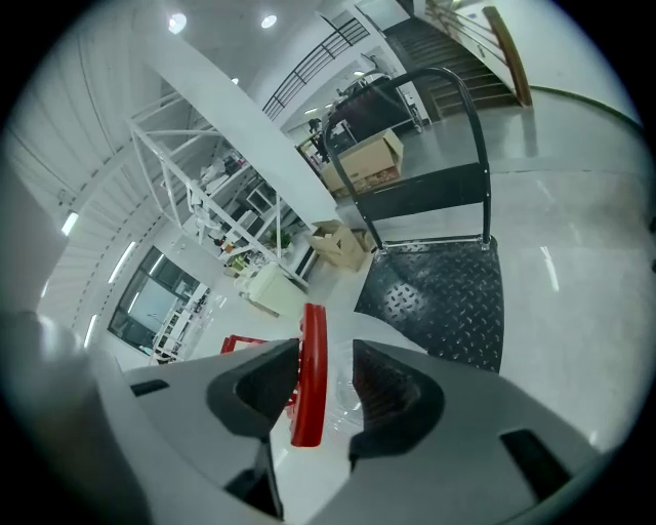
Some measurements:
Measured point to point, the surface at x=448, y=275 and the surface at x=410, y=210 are 30.7 cm apart.
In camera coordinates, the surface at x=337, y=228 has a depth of 105.6 cm.
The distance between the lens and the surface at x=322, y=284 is 127.6 cm.
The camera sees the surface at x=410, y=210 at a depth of 54.3 cm.
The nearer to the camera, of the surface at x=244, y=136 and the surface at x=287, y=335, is the surface at x=244, y=136.
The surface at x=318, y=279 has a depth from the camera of 135.3 cm.
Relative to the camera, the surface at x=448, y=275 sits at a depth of 53.6 cm.
